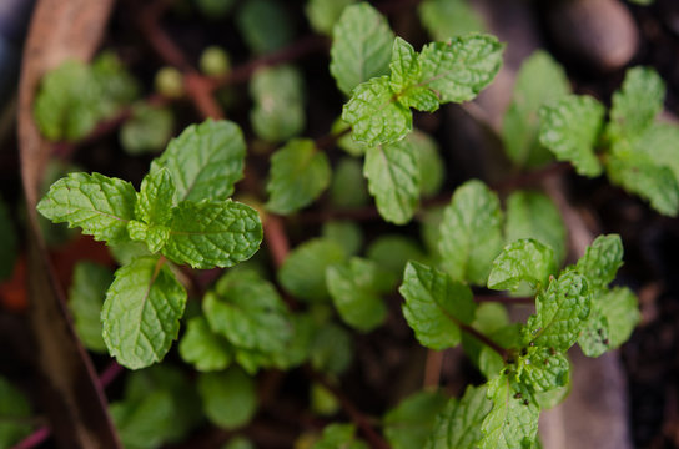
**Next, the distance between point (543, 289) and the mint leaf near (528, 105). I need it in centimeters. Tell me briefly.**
Straight-line distance, point (543, 289) to the mint leaf near (528, 105): 8.7 centimeters.

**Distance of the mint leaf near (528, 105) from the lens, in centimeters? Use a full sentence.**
Seen from the camera, the mint leaf near (528, 105) lies at a depth of 33.3 centimeters.

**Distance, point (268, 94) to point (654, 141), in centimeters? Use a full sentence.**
Measured point to point, point (268, 94) and point (654, 141) are 12.9 centimeters apart.

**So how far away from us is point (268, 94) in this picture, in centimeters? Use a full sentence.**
The picture puts point (268, 94) at a depth of 36.4 centimeters.

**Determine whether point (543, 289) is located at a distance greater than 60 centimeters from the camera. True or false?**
false

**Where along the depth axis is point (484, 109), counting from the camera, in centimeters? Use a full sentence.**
In this image, the depth of point (484, 109) is roughly 34.9 centimeters.

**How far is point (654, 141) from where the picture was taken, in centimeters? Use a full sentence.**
The z-distance from the camera to point (654, 141) is 32.0 centimeters.

